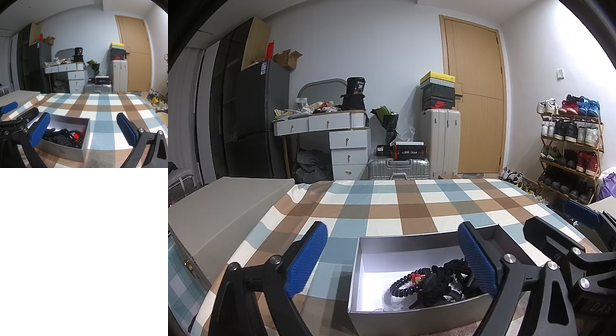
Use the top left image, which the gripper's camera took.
How much more distant than the box at <68, 151> is point <37, 107> (metres)? Digits only. -> 0.28
distance from camera to point <66, 117> (metres)? Digits only. -> 0.20
From where this photo was taken, how far away is point <25, 46> (metres)? Digits only. -> 1.73
Distance from camera: which is greater, point <100, 66> or point <67, 67>? -> point <100, 66>
